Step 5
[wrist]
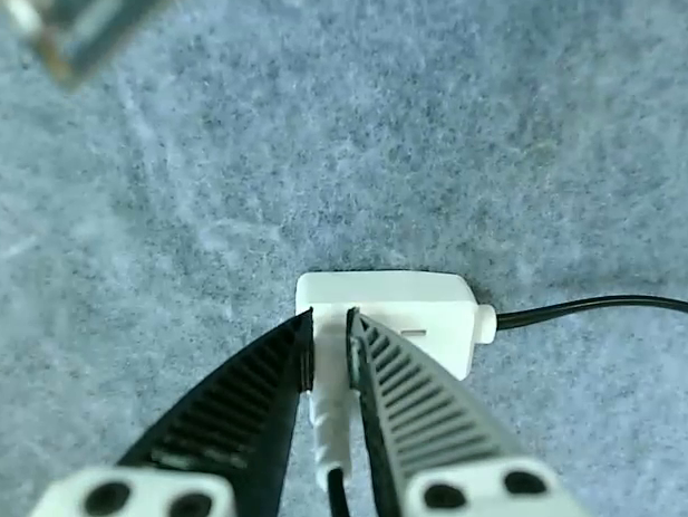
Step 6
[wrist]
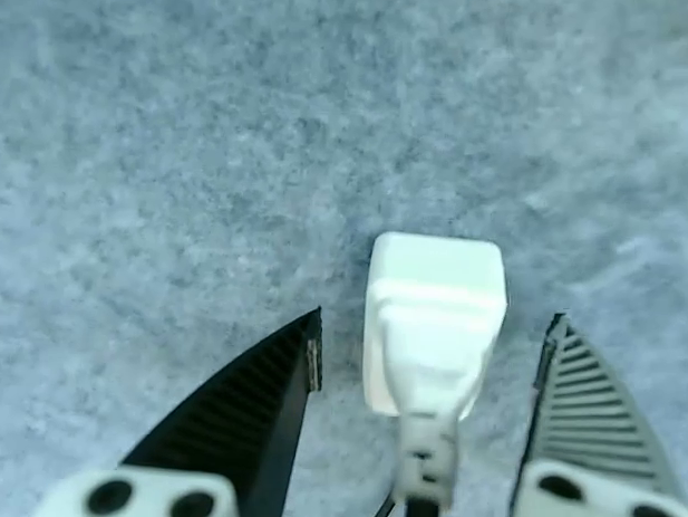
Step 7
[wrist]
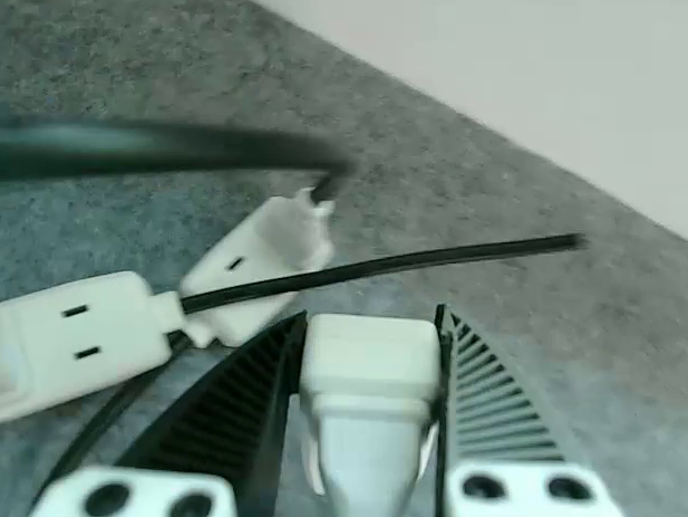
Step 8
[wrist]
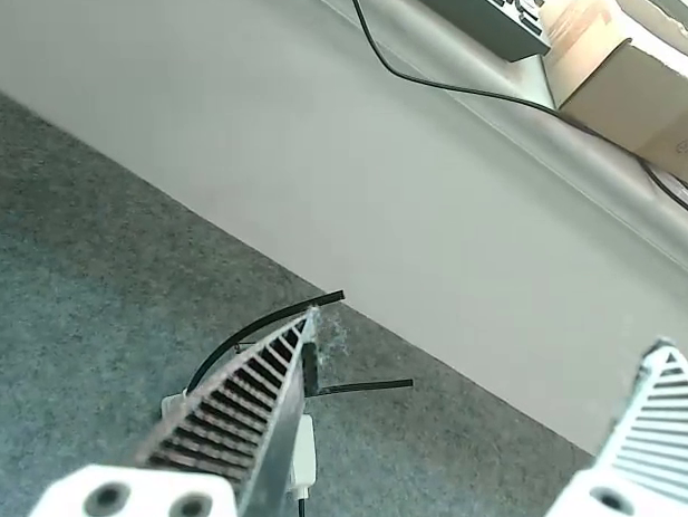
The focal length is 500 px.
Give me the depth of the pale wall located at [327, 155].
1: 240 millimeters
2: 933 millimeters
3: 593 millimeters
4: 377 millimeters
4

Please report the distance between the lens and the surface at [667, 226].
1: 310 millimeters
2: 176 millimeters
1

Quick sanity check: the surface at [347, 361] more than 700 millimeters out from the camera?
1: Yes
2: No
2

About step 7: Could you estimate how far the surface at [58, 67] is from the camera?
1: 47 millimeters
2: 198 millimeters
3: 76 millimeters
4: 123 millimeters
2

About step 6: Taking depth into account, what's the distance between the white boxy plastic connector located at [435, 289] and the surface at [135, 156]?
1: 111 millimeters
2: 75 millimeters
2

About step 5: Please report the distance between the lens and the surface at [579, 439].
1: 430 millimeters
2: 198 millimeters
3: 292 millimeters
2

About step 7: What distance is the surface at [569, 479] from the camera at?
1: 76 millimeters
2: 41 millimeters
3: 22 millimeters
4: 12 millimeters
1

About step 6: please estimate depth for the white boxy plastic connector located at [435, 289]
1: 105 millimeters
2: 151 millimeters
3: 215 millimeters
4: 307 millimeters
1

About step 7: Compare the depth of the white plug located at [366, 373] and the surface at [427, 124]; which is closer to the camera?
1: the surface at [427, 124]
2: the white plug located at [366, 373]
2

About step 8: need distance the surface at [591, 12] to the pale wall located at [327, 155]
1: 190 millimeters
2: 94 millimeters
1

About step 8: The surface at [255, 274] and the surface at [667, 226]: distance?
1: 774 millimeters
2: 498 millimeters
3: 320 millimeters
3

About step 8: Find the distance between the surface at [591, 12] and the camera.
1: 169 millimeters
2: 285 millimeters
2

